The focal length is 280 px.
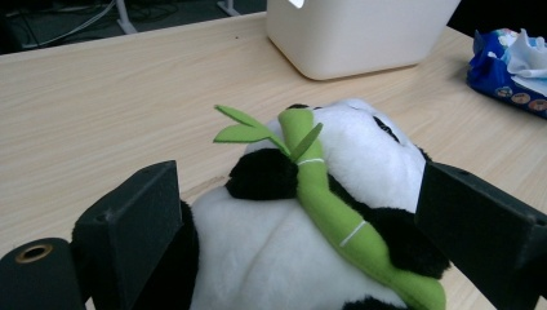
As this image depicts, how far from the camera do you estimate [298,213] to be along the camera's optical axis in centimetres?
13.3

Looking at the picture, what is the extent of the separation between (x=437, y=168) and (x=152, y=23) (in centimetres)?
202.3

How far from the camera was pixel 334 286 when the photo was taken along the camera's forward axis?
0.12 m

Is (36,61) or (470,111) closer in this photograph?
(36,61)

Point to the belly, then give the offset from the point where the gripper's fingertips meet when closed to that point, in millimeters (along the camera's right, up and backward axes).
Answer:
(278, 252), offset (-8, -35, -9)

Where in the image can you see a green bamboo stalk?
(323, 199)

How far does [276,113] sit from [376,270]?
25.2 cm

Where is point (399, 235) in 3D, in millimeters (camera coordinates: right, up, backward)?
(51, -33, -113)

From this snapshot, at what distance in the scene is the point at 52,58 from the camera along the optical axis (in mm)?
364

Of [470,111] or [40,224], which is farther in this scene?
[470,111]

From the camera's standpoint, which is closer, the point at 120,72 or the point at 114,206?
the point at 114,206

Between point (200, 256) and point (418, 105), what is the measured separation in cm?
37.8

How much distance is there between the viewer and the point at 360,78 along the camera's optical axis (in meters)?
0.42

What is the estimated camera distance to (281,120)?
161 mm

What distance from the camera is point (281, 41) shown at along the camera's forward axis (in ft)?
1.36

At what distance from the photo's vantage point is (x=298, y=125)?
0.502ft

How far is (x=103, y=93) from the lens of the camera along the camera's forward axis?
332mm

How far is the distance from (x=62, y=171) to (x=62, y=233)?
6.6cm

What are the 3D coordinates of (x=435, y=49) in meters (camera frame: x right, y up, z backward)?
(0.306, 0.199, -0.525)
